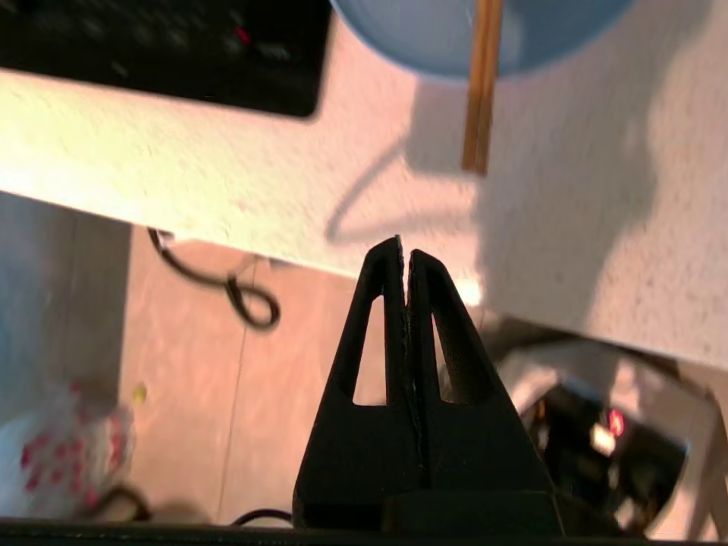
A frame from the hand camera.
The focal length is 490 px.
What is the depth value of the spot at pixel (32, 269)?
Its depth is about 1494 millimeters.
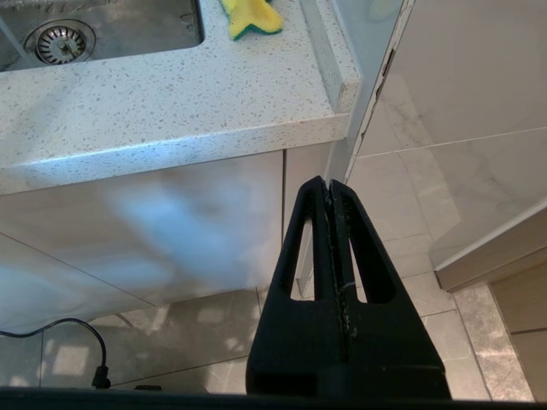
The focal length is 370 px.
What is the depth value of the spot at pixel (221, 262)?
Its depth is about 671 millimeters.
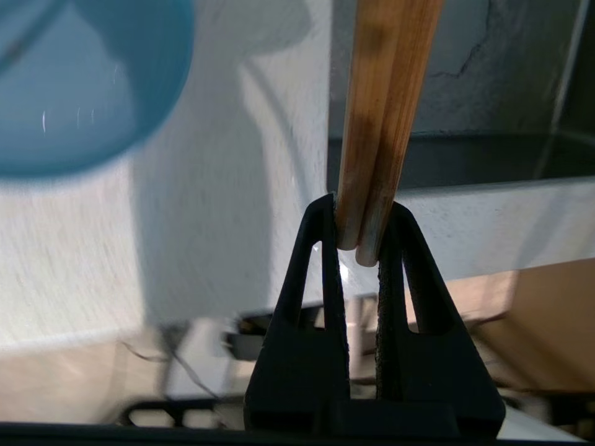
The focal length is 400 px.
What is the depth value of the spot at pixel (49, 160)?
Its depth is about 257 millimeters.
